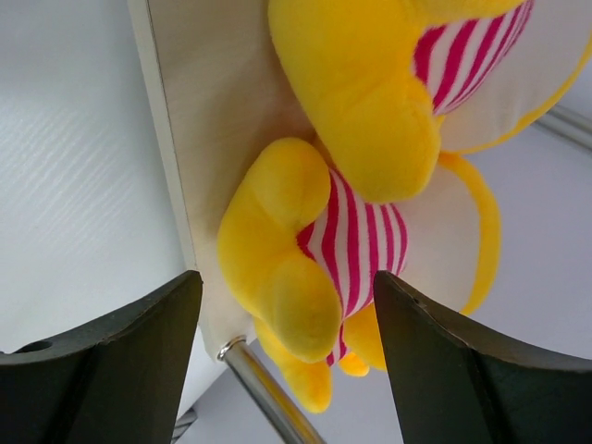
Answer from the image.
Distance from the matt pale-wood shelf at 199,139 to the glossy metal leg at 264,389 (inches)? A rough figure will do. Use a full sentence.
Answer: As the crow flies, the glossy metal leg at 264,389 to the matt pale-wood shelf at 199,139 is 9 in.
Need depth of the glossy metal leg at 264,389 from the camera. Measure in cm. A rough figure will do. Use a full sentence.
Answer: Measured from the camera, the glossy metal leg at 264,389 is 29 cm away.
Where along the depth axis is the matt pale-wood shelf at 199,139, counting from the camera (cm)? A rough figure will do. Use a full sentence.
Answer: Seen from the camera, the matt pale-wood shelf at 199,139 lies at a depth of 15 cm.
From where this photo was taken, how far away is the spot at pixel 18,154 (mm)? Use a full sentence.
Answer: Looking through the camera, the spot at pixel 18,154 is about 168 mm away.
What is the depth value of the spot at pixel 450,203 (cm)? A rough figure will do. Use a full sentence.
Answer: The spot at pixel 450,203 is at a depth of 19 cm.
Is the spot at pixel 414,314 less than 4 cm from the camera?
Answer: No.
